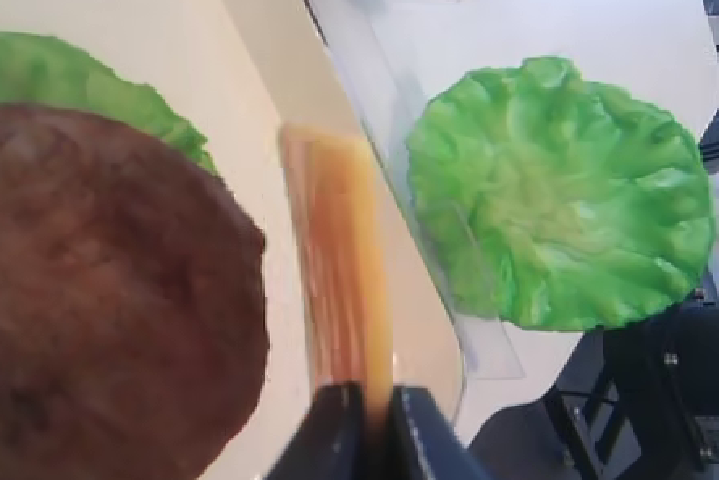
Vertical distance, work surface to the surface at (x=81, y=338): 40 mm
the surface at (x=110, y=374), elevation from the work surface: 40 mm
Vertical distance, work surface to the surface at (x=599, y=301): 50 mm
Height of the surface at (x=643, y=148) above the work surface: 85 mm
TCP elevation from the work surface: 112 mm
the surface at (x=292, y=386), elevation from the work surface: 0 mm
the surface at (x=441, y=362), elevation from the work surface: 17 mm
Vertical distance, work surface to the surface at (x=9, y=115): 40 mm
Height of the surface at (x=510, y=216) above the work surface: 31 mm
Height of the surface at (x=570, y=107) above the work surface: 67 mm
